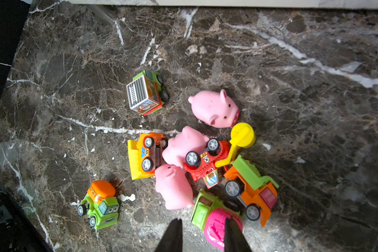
How deep is the green-orange mixer truck @ column 101, row 203 relative to the fingertips, in the gripper's pointing direction?
roughly 7.6 centimeters
Is the green box truck @ column 146, row 92 right of the gripper or left of it?
left
Distance from the jaw tips to the green box truck @ column 146, row 92 along the approach axis?
roughly 10.8 centimeters
